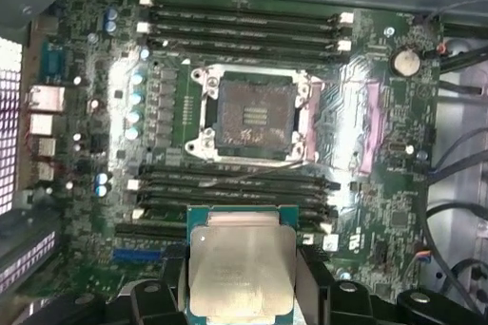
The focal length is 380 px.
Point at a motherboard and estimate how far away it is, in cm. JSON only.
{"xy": [177, 101], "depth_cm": 29.2}
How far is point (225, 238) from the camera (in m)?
0.146
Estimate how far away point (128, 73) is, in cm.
29.0
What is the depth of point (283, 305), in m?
0.147
